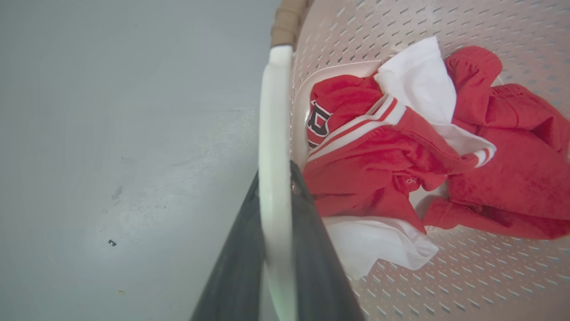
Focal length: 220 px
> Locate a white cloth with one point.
x=378, y=247
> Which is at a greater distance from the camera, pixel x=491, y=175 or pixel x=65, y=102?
pixel x=65, y=102
